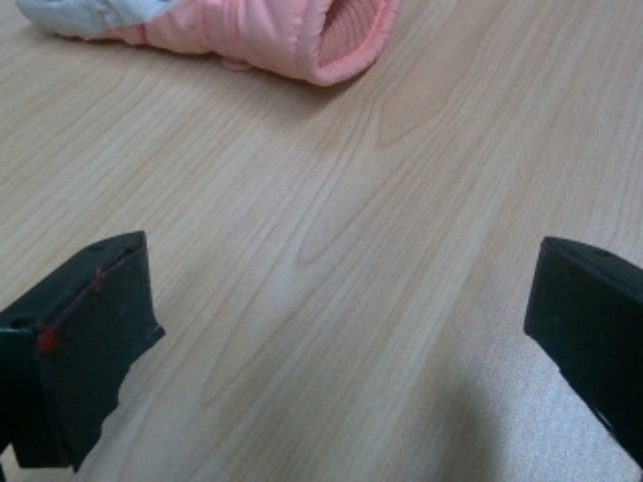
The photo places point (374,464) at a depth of eleven centimetres.
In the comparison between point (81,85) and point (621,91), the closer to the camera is point (621,91).
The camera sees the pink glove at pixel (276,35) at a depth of sixteen centimetres.
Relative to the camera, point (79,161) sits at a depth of seventeen centimetres.
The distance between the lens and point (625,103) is seventeen centimetres.
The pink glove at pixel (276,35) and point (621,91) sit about fourteen centimetres from each other.
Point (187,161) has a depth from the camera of seventeen centimetres.
